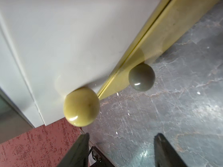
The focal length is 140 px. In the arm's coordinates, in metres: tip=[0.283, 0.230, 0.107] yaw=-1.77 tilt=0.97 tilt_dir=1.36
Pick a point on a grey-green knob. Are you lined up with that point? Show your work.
Grey-green knob: pixel (141, 77)
Going straight down, the gripper lands at: (194, 92)
Offset right in the picture ≈ -0.032 m
Offset up in the picture ≈ 0.018 m
Picture right, in the arm's axes = (cos(yaw), sin(yaw)) = (cos(-1.77), sin(-1.77)) = (-0.198, -0.980)
Picture up, in the arm's axes = (-sin(yaw), cos(yaw)) = (0.980, -0.198)
Move = offset right · picture right + offset up · picture up = -0.032 · (-0.198, -0.980) + 0.018 · (0.980, -0.198) = (0.024, 0.028) m
New position = tip + move = (0.283, 0.230) + (0.024, 0.028) = (0.307, 0.258) m
Length of the move = √(0.024² + 0.028²) = 0.037 m
Lined up (within 0.02 m)? 0.037 ≥ 0.02, so no
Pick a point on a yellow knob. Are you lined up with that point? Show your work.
Yellow knob: pixel (80, 107)
Going straight down, the gripper lands at: (194, 92)
Offset right in the picture ≈ -0.028 m
Offset up in the picture ≈ 0.018 m (measured parallel to the ground, though from here the point appears below the landing spot)
Picture right, in the arm's axes = (cos(yaw), sin(yaw)) = (cos(-1.77), sin(-1.77)) = (-0.198, -0.980)
Picture up, in the arm's axes = (-sin(yaw), cos(yaw)) = (0.980, -0.198)
Move = offset right · picture right + offset up · picture up = -0.028 · (-0.198, -0.980) + 0.018 · (0.980, -0.198) = (0.023, 0.024) m
New position = tip + move = (0.283, 0.230) + (0.023, 0.024) = (0.306, 0.254) m
Length of the move = √(0.023² + 0.024²) = 0.033 m
Lined up (within 0.02 m)? 0.033 ≥ 0.02, so no
